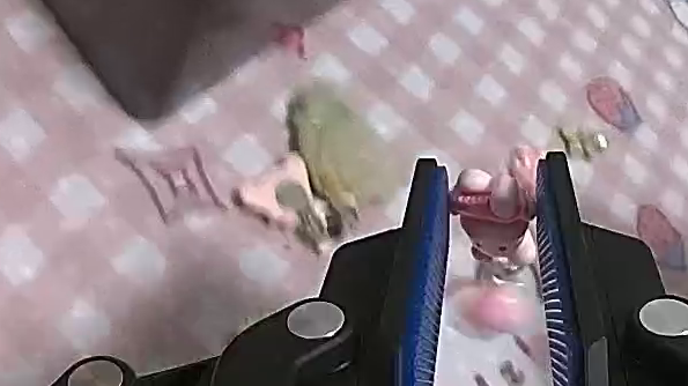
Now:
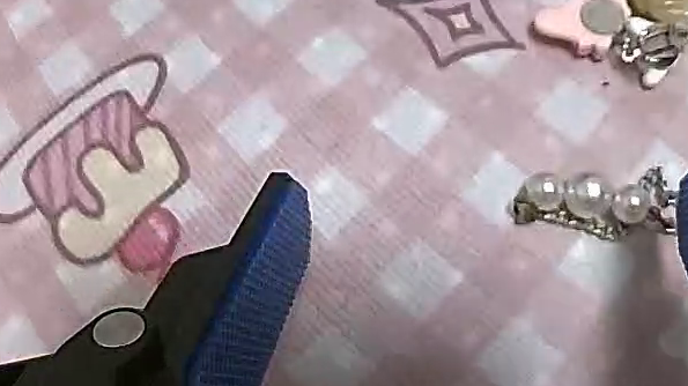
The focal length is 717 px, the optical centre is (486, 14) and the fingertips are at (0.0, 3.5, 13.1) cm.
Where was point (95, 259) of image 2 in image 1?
out of view
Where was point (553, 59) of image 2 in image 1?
[250, 224]
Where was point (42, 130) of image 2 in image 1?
out of view
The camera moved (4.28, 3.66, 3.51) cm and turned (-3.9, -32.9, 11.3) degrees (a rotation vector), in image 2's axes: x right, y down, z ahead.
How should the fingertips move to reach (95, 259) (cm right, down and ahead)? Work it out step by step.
Same point in image 1: out of view, so can't triangulate
Estimated depth ≈ 12.7 cm
Right of the camera ≈ -8.2 cm
Down from the camera ≈ 5.1 cm
From the fingertips = (right, down, depth) - fingertips = (-8.2, 5.1, 12.7) - (0.0, 3.5, 13.1) = (-8.2, 1.6, -0.4) cm
If I closed now, would that point be between the fingertips? no
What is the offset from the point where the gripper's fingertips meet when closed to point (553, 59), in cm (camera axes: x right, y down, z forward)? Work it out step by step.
Same point in image 1: (250, 224)
Lens distortion: too large to triangulate
Estimated depth ≈ 16.2 cm
Right of the camera = (x - centre x) · depth / focal length = (553 - 486) · 16.2 / 717 = 1.5 cm
Down from the camera = (y - centre y) · depth / focal length = (59 - 14) · 16.2 / 717 = 1.0 cm
From the fingertips = (right, down, depth) - fingertips = (1.5, 1.0, 16.2) - (0.0, 3.5, 13.1) = (1.5, -2.5, 3.1) cm
If I closed now, would that point be between the fingertips? no
